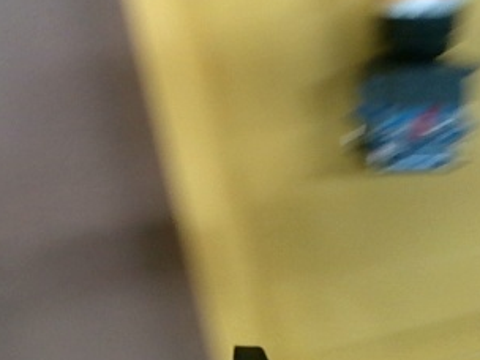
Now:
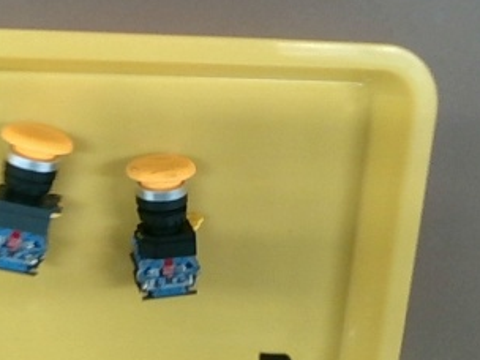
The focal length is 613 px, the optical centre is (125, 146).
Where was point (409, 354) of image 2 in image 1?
out of view
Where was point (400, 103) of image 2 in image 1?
out of view
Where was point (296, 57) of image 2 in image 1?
out of view
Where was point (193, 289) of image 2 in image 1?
out of view
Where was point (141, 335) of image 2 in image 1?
out of view
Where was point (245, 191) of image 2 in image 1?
out of view
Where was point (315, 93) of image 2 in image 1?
out of view
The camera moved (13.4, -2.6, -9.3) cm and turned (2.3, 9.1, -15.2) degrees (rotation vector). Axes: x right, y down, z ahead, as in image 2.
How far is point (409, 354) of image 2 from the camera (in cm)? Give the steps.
In image 1: out of view, so can't triangulate
Estimated depth ≈ 41.6 cm
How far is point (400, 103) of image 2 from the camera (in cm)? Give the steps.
In image 1: out of view, so can't triangulate
Estimated depth ≈ 35.4 cm
